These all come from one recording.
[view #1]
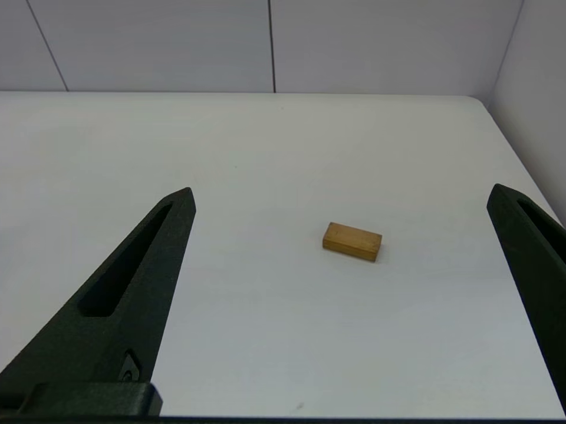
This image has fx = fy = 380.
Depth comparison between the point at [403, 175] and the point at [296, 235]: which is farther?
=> I'd go with the point at [403, 175].
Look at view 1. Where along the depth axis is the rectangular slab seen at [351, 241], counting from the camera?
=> I'd say 36.8 centimeters.
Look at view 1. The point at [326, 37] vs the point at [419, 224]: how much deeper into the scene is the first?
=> 18.9 centimeters, approximately.
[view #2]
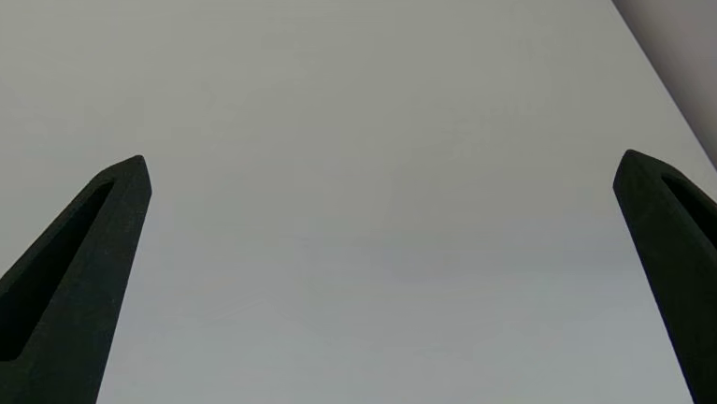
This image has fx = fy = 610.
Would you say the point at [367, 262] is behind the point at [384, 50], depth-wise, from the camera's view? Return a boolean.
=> False
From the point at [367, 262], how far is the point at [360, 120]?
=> Roughly 14.0 centimeters.
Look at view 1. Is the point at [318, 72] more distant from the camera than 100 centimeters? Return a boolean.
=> False
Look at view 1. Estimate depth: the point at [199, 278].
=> That's 36.6 centimeters.
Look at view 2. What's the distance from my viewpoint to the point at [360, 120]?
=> The camera is 46.0 centimeters from the point at [360, 120].
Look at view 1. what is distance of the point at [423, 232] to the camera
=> Close to 39.6 centimeters.
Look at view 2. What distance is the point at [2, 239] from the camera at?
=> Maybe 36.3 centimeters.
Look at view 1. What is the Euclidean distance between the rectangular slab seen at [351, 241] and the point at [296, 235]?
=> That's roughly 6.3 centimeters.
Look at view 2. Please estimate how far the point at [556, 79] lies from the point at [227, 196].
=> roughly 29.4 centimeters
